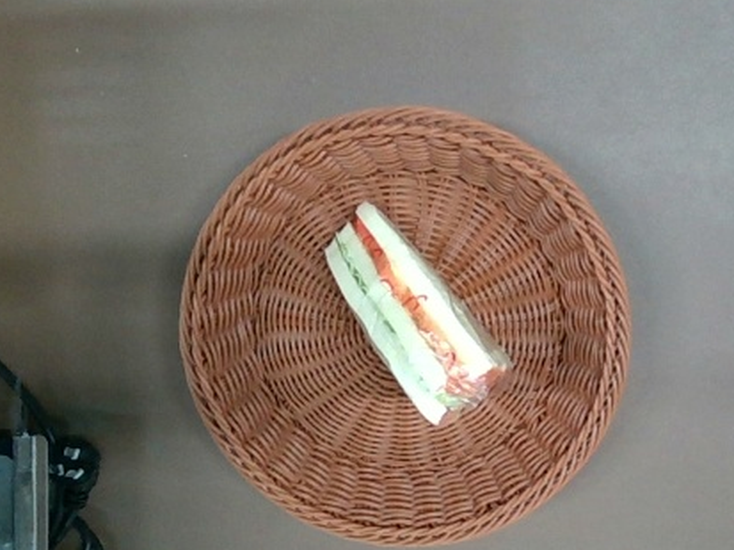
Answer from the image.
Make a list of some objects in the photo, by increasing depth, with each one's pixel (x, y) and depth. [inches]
wrapped sandwich: [436, 351]; 15.1 in
brown wicker basket: [285, 380]; 19.3 in

